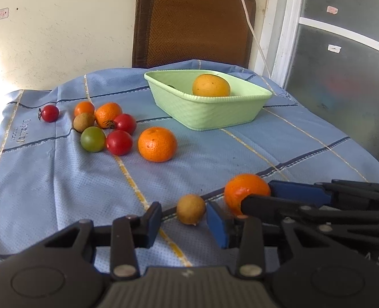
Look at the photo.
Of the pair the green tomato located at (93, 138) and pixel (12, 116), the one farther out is pixel (12, 116).
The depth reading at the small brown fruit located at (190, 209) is 15cm.
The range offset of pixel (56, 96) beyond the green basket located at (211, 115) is 9cm.
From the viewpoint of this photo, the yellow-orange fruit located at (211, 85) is 32cm away.
